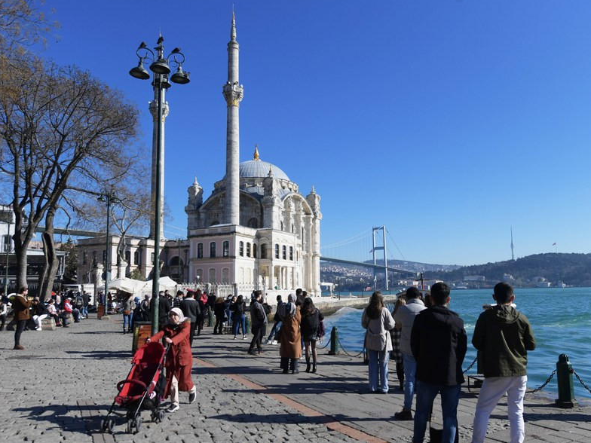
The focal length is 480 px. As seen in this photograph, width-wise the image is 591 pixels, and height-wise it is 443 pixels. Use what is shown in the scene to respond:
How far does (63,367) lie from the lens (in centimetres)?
983

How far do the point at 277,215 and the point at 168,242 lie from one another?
13638mm

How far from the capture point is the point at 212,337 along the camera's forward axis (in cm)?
1607

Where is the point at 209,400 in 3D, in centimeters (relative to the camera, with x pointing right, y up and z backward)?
(-125, -262, -713)

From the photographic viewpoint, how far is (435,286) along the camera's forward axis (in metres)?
5.00

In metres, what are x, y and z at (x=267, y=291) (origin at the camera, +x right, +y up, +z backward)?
(-2.49, -6.32, -44.00)

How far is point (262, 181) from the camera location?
67799 millimetres

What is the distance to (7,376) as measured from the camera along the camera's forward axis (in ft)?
28.8

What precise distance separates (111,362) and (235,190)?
40758 mm

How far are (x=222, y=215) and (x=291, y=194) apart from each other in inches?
365

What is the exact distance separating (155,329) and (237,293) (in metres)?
29.6

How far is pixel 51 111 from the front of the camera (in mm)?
19400

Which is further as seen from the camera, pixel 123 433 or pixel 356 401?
pixel 356 401

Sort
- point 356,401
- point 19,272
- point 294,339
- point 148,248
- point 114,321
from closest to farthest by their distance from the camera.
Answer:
1. point 356,401
2. point 294,339
3. point 19,272
4. point 114,321
5. point 148,248

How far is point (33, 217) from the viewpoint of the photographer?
19.5 metres

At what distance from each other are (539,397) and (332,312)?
158 feet

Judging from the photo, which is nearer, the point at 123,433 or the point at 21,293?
the point at 123,433

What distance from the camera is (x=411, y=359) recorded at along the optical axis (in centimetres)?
642

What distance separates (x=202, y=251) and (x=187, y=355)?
150 feet

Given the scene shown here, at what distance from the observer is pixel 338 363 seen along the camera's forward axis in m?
11.1

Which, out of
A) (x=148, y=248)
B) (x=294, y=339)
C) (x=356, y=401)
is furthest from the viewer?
(x=148, y=248)

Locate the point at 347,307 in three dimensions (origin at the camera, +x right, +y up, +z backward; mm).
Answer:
(7292, -11906, -67434)
